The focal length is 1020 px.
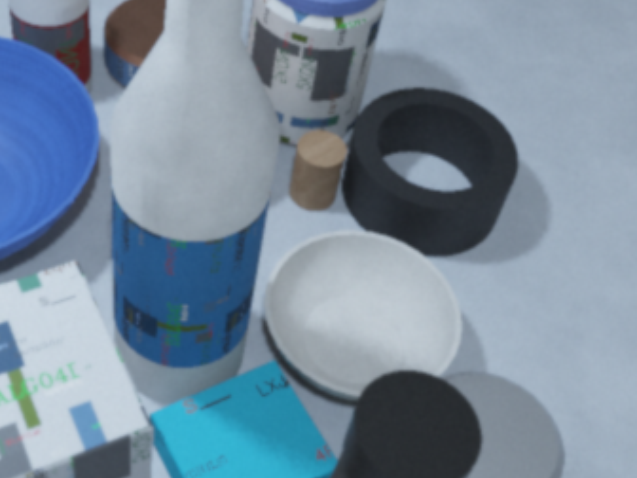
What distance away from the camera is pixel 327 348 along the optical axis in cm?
60.5

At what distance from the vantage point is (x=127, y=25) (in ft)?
2.323

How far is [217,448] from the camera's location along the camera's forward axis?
0.530m

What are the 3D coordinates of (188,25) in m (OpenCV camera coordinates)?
(-0.050, -0.083, 0.387)

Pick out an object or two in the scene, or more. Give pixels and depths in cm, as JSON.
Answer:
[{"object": "jar", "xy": [317, 27], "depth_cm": 61.8}, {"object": "bottle", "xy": [192, 165], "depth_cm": 42.2}]

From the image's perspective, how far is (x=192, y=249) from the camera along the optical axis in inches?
18.11

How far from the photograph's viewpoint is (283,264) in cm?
59.9

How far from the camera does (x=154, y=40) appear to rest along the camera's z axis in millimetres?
702

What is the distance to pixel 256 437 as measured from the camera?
537 mm

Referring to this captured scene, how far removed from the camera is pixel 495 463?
443 mm
